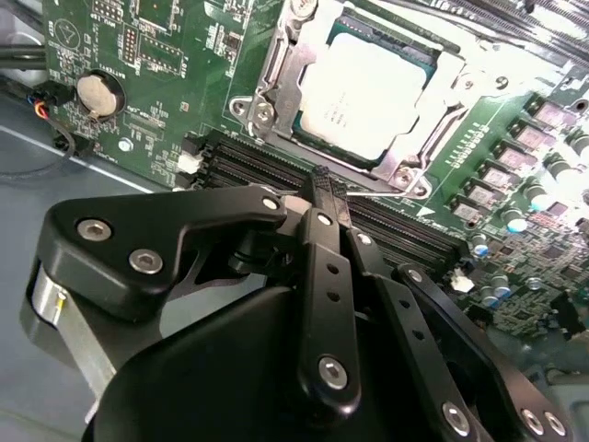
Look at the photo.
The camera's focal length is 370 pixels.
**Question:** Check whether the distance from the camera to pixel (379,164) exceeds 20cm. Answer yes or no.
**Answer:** No

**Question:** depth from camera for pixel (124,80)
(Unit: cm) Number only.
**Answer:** 17.2

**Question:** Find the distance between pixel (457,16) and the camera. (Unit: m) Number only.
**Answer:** 0.129

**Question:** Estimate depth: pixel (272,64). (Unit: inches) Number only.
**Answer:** 5.8

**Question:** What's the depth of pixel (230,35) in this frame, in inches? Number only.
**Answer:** 5.9

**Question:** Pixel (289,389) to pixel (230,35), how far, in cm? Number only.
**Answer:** 14.0

